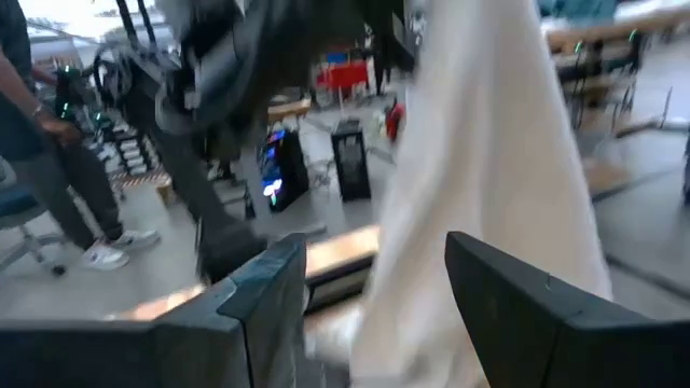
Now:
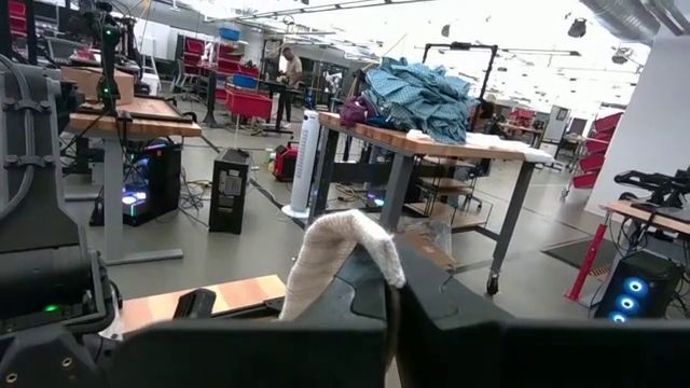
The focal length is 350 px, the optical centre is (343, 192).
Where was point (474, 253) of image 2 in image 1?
[651, 161]
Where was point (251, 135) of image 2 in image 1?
[356, 107]
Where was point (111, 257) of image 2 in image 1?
[269, 240]
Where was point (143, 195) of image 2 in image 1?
[279, 183]
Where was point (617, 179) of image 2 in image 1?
out of view
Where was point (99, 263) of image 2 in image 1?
moved
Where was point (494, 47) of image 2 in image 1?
out of view
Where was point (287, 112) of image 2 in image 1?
[386, 76]
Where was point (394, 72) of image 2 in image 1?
out of view
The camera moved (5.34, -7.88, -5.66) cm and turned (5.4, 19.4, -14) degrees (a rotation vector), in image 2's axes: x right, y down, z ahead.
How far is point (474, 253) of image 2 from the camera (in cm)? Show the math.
Match in image 1: (651, 161)
Lens distortion: small
Corrected for the turn = (651, 161) rotated by (-5.4, -19.4, 14) degrees = (481, 245)
Disparity in y = 245 − 253 = -8 px, too small to triangulate
Depth by eye ≈ 307.7 cm
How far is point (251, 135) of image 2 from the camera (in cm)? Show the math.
Match in image 1: (356, 107)
Lens distortion: small
Corrected for the turn = (356, 107) rotated by (-5.4, -19.4, 14) degrees = (253, 130)
Disparity in y = 130 − 135 = -5 px, too small to triangulate
Depth by eye ≈ 556.7 cm
